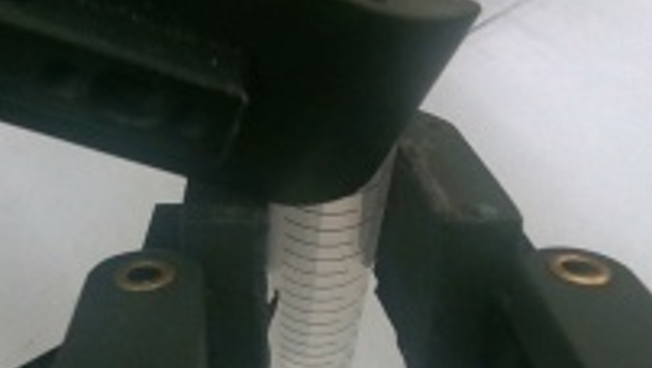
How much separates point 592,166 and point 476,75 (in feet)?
0.18

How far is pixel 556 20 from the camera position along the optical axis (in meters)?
0.29

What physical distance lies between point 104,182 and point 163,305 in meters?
0.17

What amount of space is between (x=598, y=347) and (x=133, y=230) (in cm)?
17.1

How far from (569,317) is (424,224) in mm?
20

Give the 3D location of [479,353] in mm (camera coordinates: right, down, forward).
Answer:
(18, 20, 84)

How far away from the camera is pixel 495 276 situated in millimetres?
80

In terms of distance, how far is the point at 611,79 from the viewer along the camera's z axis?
10.70 inches

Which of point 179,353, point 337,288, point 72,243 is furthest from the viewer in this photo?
point 72,243

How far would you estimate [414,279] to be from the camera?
0.09 m

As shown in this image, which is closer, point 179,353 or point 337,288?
point 179,353

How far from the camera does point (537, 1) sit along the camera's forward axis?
0.30 meters

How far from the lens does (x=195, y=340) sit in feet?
0.20

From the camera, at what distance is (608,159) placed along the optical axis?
0.24 m

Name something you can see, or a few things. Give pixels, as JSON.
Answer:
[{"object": "clear graduated tube", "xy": [321, 321]}]

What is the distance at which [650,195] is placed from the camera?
236 mm

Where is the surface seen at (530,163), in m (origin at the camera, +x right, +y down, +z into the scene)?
(0.068, -0.007, 0.242)
